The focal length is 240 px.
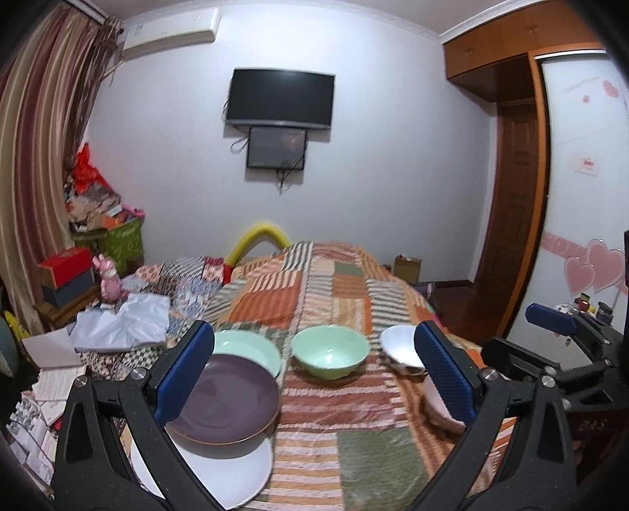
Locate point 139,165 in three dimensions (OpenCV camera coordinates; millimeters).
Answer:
(-1340, -672, 1392)

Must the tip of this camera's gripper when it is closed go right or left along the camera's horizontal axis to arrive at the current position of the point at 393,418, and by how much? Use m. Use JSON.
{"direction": "right", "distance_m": 0.119}

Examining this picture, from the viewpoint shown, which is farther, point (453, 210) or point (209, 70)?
point (453, 210)

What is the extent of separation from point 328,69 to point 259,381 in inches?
75.35

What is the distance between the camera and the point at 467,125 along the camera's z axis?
67.22 inches

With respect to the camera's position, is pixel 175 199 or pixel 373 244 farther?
pixel 373 244

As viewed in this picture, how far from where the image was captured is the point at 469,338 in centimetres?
142.0

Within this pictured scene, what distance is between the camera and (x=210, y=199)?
159.2cm

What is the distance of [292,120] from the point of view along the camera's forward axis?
1.450 m

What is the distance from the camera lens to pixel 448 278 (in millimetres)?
2198

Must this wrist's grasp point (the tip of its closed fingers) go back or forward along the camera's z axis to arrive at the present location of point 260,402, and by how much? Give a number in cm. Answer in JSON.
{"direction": "forward", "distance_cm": 17.5}

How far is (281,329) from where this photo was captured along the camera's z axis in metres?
0.561

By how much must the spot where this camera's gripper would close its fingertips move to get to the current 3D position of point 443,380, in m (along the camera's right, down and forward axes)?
(0.053, 0.017, -0.052)

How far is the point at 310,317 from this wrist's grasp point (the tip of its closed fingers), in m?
0.498

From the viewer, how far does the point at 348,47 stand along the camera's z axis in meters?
1.360

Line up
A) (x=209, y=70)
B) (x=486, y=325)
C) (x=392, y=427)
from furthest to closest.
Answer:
(x=486, y=325) → (x=209, y=70) → (x=392, y=427)

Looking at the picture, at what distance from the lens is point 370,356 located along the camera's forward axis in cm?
45.3

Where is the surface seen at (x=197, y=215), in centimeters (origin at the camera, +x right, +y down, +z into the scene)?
(-86.1, -28.3, 160.8)

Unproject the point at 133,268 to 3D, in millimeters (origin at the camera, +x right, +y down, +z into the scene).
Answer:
(-1002, 80, 1056)

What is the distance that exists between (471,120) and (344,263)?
2.083 m

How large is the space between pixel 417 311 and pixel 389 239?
4.273 feet

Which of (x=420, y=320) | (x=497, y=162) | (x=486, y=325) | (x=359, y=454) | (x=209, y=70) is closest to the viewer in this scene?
(x=359, y=454)

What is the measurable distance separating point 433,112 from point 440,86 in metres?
0.319

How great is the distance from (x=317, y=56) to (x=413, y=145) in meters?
1.043

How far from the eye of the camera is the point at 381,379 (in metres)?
0.382

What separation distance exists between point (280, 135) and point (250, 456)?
5.366 feet

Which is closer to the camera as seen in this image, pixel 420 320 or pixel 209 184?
pixel 420 320
